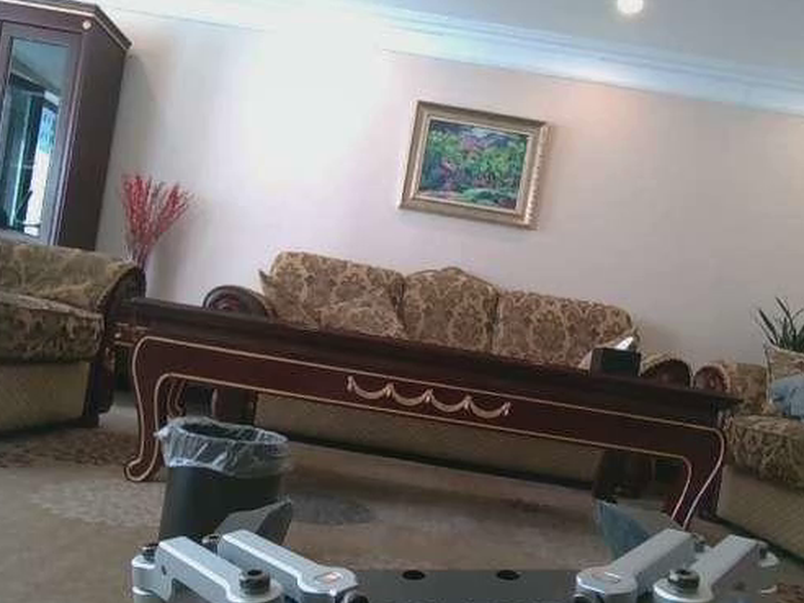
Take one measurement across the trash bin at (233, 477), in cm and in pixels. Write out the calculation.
True size: about 20.4 cm
Endpoints: (168, 479), (282, 477)
Size in pixels = sqrt((282 - 168)^2 + (479 - 477)^2) = 114 px
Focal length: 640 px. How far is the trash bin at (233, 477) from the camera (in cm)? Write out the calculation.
Depth = focal length * true size / size in pixels = 640 * 20.4 / 114 = 114.5 cm
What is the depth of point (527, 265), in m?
3.845
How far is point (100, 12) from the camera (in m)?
3.449
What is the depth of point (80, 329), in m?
2.122
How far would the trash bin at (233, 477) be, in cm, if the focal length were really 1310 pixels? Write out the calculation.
Depth = focal length * true size / size in pixels = 1310 * 20.4 / 114 = 234.4 cm
